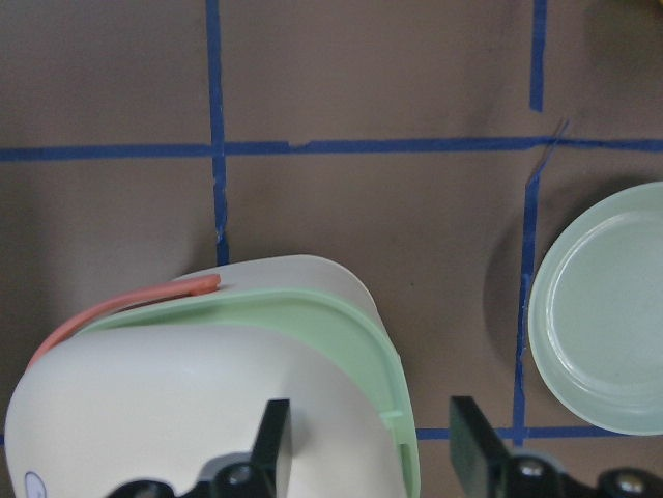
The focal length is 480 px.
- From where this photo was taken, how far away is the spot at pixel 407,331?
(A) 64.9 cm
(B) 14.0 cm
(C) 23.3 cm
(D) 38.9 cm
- (D)
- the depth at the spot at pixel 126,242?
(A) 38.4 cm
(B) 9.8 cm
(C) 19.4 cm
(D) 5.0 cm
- (A)
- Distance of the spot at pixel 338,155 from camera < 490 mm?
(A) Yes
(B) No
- (A)
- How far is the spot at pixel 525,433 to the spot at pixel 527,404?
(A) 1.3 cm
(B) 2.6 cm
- (B)
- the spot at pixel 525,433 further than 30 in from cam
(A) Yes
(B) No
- (B)
